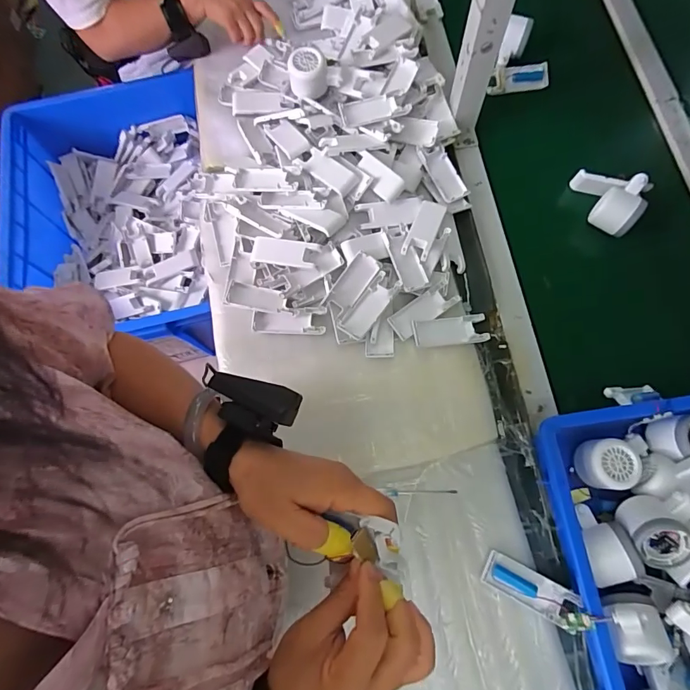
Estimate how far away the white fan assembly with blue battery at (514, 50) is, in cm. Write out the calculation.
Edges: (518, 14), (518, 93)
Actual size ≈ 13.1 cm
Size in pixels = 93 - 14 = 79 px
Focal length ≈ 420 px
Distance from the camera = focal length * actual size / size in pixels = 420 * 13.1 / 79 = 69.6 cm
